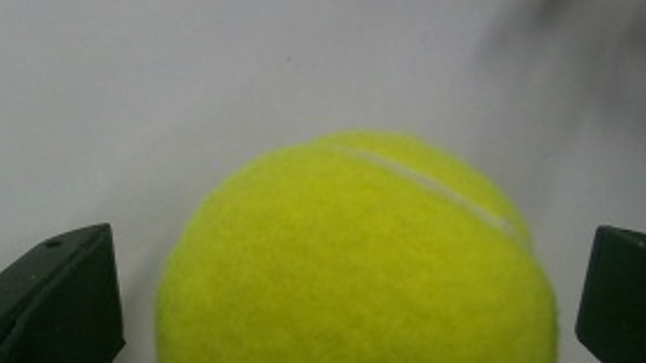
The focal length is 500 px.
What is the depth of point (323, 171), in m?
0.067
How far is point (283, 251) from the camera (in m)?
0.061
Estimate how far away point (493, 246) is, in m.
0.064
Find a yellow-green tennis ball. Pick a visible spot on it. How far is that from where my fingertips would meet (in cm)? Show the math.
Where the fingertips would meet: pixel (341, 267), depth ~ 11.2 cm
Yellow-green tennis ball: pixel (359, 318), depth ~ 5.6 cm
Forward = object depth - fingertip depth = 5.6 - 11.2 = -5.6 cm
Right of the fingertips ~ -0.3 cm
Down from the fingertips ~ 0.2 cm
Distance = sqrt(forward**2 + right**2 + down**2) = sqrt((-5.6)**2 + (-0.3)**2 + 0.2**2) = 5.6 cm
